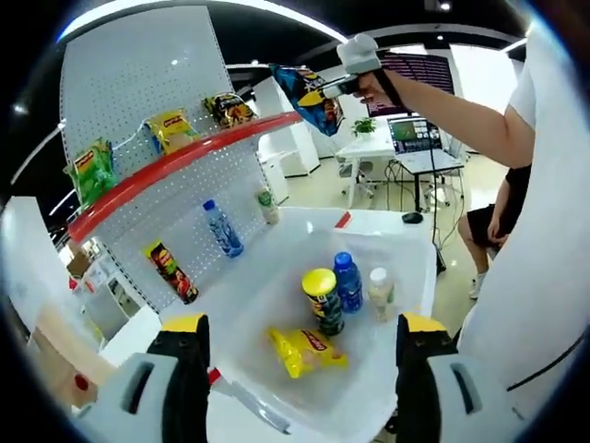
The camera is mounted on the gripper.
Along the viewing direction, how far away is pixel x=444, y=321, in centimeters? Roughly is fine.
91
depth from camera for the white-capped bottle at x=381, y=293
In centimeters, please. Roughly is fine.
38
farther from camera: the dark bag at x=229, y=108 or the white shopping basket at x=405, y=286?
dark bag
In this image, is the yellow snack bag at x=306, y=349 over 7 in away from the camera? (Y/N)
Y.
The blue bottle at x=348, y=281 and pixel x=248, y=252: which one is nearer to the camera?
blue bottle at x=348, y=281
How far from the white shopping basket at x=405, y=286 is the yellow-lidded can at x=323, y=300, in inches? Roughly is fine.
8
